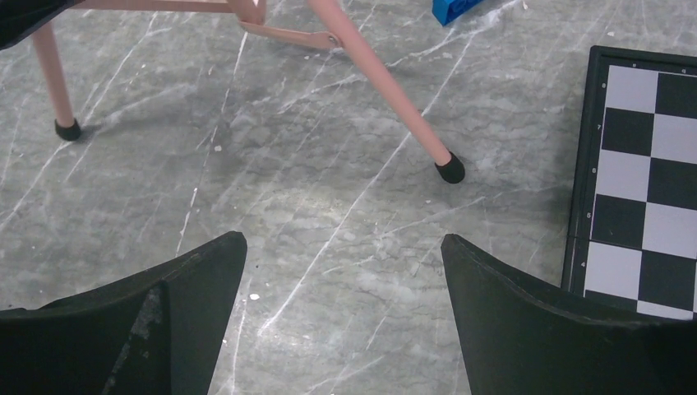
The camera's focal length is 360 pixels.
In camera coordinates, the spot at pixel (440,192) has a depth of 305 millimeters.
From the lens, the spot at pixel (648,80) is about 278 millimeters away.
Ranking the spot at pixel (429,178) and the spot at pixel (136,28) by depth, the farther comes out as the spot at pixel (136,28).
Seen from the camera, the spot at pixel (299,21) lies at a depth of 351 millimeters.
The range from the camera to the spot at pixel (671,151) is 267 millimeters.
